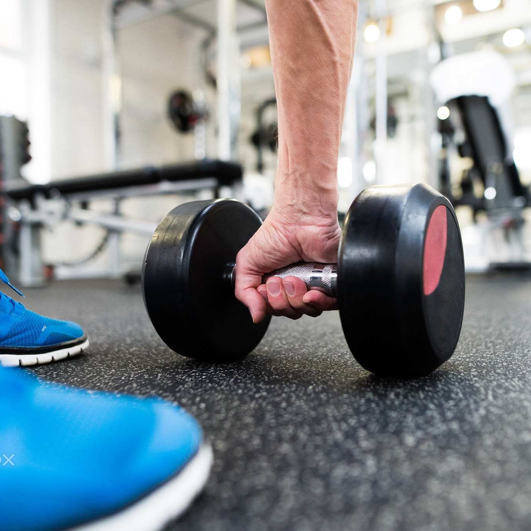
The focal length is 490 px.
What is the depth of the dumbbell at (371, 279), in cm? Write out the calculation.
Opposite edges: (142, 279), (465, 279)
Physical size ≈ 36.5 cm
Size in the image = 465 - 142 = 323 px
Distance = focal length * physical size / size in the image = 490 * 36.5 / 323 = 55.4 cm
